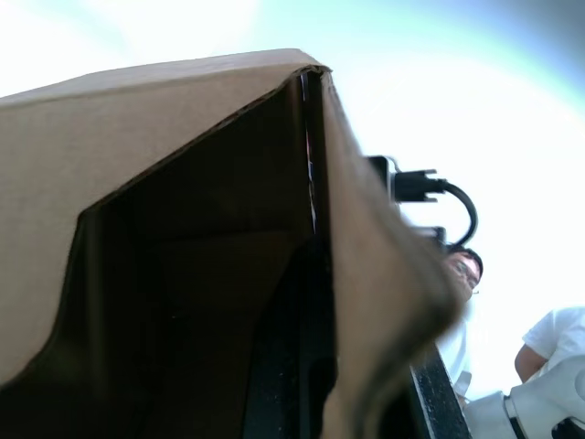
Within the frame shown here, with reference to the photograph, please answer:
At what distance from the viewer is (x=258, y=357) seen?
0.202ft

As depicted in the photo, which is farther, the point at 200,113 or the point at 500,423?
the point at 500,423

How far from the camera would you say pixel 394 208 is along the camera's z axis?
0.196 ft

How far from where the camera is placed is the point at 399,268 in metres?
0.05

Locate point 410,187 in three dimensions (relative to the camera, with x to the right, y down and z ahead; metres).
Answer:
(0.073, -0.020, 0.222)

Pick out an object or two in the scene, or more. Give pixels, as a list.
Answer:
- cardboard wall (365, 275)
- box (184, 301)

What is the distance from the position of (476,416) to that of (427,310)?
1.181ft

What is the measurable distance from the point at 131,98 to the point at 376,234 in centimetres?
4.5

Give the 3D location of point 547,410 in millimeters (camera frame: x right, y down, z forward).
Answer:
(212, 159, 297)

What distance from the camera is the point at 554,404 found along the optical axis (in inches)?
11.66

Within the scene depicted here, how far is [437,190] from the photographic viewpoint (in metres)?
0.22

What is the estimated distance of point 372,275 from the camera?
0.06 m

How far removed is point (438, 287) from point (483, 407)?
0.36 m

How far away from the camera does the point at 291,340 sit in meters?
0.06

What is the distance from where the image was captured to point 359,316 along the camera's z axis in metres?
0.06

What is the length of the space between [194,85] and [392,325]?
4.6 centimetres

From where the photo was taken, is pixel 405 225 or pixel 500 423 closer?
pixel 405 225
